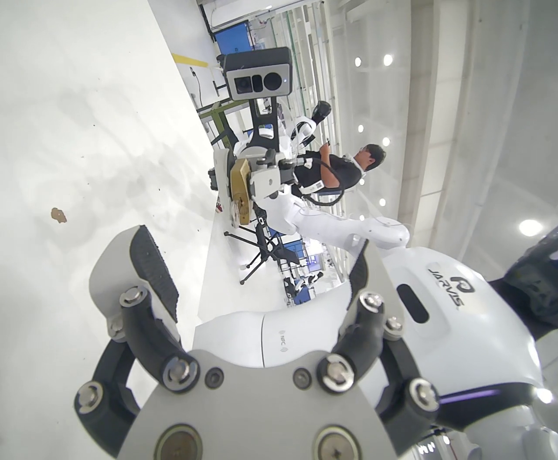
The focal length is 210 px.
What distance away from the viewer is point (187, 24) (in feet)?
10.12

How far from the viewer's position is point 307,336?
37.6cm

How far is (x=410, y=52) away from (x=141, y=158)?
15.294 feet

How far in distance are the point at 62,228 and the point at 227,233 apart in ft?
7.84

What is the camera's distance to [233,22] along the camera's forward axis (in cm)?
408.6

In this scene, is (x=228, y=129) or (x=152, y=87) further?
(x=228, y=129)

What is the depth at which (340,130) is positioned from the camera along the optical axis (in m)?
5.29

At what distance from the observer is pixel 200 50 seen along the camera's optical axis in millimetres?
3454

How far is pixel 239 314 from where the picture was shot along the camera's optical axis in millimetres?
456

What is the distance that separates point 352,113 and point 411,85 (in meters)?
1.68

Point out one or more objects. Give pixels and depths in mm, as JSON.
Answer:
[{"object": "padlock", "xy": [239, 187], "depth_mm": 150}]

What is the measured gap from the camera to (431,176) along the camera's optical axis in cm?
357.8

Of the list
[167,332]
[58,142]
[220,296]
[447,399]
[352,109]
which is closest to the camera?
[167,332]

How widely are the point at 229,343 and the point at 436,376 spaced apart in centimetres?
32.5

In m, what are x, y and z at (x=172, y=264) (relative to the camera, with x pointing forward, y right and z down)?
(0.318, -0.140, 0.048)

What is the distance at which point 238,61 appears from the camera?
19.3 centimetres

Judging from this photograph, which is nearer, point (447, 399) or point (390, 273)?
point (447, 399)

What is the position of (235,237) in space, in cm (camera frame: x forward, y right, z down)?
(263.7, -36.3, 5.7)
